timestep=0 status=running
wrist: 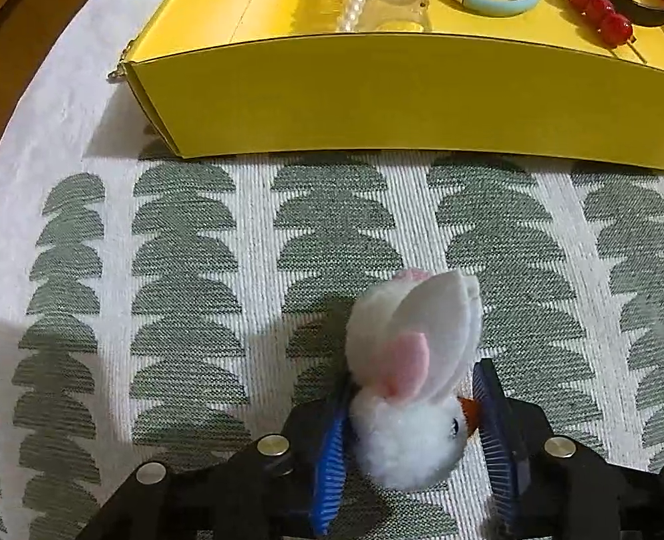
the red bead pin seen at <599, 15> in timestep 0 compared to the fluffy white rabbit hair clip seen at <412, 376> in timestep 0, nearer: The fluffy white rabbit hair clip.
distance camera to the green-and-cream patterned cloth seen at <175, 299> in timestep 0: 149 mm.
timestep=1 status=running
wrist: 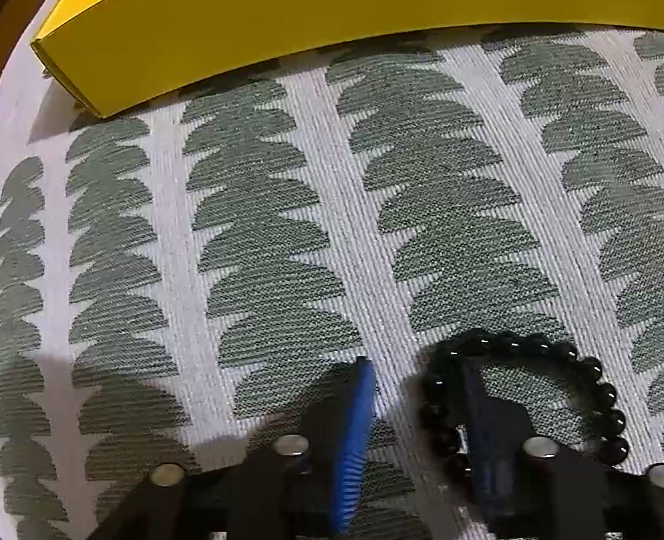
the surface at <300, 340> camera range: 125 mm.
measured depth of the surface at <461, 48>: 141 mm.
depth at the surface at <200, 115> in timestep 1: 156 mm.
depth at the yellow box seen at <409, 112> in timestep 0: 133 mm.
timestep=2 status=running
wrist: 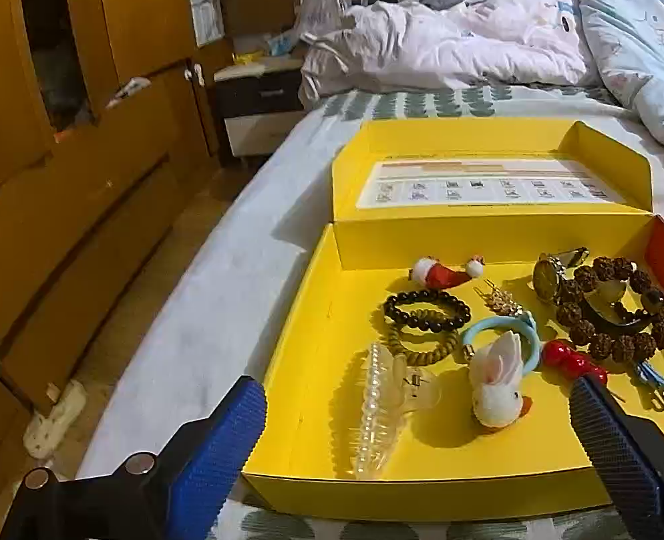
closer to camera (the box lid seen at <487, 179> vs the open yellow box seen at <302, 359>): The open yellow box.
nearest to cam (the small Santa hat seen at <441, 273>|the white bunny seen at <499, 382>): The white bunny.
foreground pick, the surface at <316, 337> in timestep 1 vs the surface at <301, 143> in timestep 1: The surface at <316, 337> in timestep 1.
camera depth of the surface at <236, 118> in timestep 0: 141 mm.
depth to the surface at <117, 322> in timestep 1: 135 mm.
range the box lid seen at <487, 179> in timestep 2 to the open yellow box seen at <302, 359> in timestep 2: 294 mm.
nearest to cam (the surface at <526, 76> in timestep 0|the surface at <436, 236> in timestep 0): The surface at <526, 76> in timestep 0.
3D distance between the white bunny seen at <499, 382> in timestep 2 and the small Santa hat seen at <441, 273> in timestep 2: 144 mm.
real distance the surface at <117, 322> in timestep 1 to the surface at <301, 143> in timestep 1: 93 mm.
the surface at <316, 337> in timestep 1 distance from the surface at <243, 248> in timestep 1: 39 mm.
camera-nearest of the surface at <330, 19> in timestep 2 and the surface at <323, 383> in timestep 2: The surface at <323, 383> in timestep 2.
